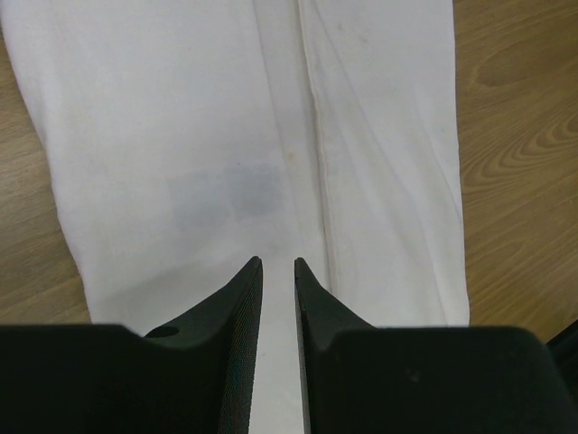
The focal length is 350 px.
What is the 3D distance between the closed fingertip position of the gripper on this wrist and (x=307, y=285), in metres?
0.041

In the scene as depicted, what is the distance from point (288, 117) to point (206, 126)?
1.87 inches

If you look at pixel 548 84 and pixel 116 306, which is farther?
pixel 548 84

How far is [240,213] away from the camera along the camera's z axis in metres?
0.198

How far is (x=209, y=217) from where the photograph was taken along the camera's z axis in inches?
7.53

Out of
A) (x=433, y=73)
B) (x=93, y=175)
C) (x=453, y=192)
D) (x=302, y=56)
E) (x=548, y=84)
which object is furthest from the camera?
(x=548, y=84)

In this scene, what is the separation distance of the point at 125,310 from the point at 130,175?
0.070 metres

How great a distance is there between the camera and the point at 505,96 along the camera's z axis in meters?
0.272

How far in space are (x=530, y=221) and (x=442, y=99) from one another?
0.491ft

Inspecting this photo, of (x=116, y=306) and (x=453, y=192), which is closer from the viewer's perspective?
(x=116, y=306)

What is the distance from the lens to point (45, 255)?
0.554 ft

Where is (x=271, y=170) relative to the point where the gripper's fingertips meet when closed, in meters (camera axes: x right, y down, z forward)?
(-0.005, -0.048, 0.052)

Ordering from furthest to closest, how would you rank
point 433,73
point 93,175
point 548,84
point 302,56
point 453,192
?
point 548,84, point 453,192, point 433,73, point 302,56, point 93,175

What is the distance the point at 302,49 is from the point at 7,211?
170 mm

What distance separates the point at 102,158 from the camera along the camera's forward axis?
16.6 centimetres

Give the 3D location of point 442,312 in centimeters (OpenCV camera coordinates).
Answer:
(11.4, 6.9, 26.5)

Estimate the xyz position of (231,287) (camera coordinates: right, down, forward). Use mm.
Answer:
(-18, 20, 107)

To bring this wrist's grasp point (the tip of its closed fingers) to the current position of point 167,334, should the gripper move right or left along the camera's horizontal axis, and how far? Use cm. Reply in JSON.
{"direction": "left", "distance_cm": 1.9}

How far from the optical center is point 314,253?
22.0 cm

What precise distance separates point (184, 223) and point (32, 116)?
0.267 feet

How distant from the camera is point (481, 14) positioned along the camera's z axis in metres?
0.253

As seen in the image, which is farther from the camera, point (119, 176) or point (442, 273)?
point (442, 273)

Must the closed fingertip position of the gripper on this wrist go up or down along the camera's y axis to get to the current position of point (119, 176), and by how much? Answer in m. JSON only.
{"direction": "up", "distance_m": 0.040}

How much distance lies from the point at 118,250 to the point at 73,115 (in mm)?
65

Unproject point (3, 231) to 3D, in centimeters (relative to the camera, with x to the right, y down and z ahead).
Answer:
(-13.3, 0.4, 16.1)

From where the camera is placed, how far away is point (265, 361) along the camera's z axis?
21.5 centimetres

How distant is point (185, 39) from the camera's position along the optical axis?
6.87 inches
